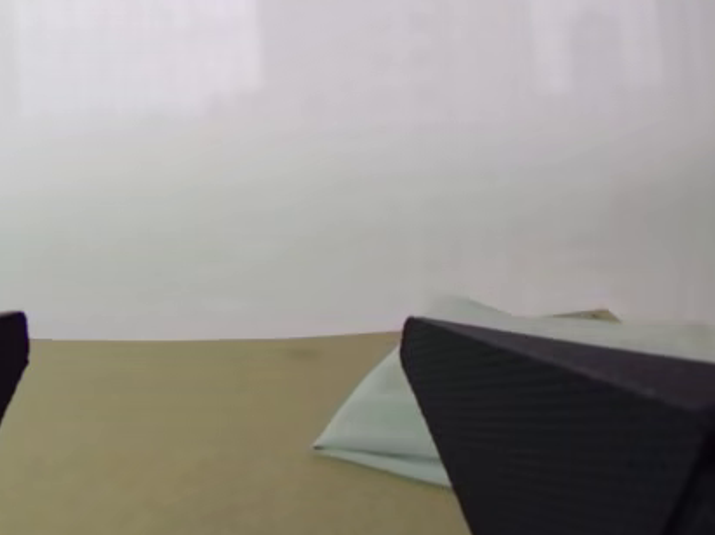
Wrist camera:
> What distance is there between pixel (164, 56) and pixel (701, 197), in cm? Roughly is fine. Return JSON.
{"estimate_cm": 62}
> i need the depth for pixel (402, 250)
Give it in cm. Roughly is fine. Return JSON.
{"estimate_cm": 60}
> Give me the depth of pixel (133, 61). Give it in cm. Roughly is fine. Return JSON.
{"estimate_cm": 53}
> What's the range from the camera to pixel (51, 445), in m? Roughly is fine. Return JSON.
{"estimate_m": 0.37}
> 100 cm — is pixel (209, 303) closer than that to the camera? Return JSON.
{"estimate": true}
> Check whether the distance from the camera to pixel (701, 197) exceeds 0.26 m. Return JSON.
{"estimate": true}
